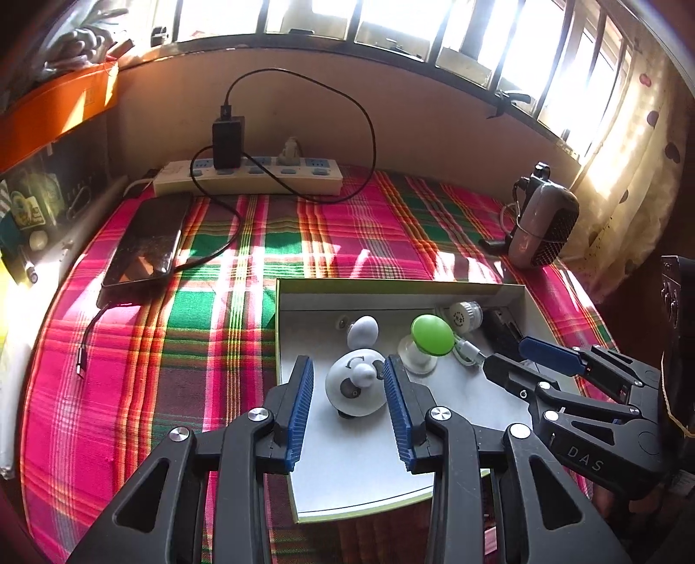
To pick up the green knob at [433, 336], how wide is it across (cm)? 3 centimetres
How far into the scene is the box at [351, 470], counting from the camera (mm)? 133 millimetres
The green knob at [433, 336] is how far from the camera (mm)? 173 millimetres
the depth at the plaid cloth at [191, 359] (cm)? 16 centimetres
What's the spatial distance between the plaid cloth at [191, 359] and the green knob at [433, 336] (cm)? 17 centimetres
